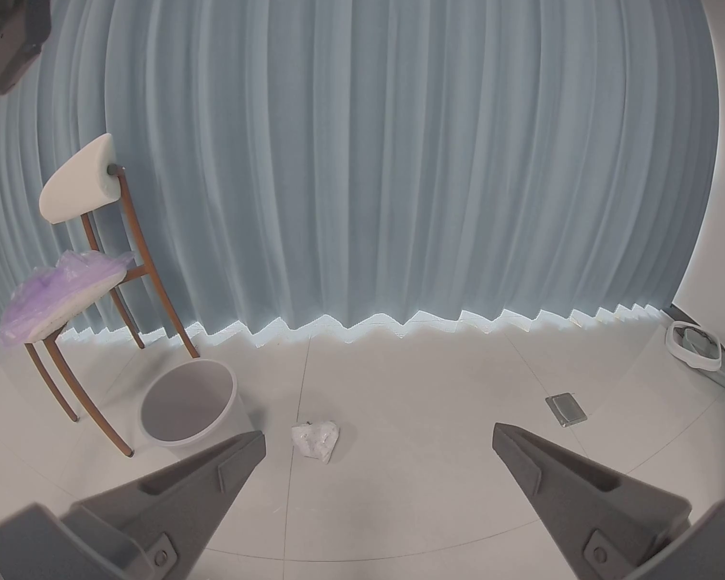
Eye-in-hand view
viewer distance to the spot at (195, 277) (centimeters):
81
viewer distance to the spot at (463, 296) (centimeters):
90
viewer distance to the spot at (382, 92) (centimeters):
61
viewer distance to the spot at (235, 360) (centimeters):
81
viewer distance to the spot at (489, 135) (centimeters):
61
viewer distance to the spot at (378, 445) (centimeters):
53
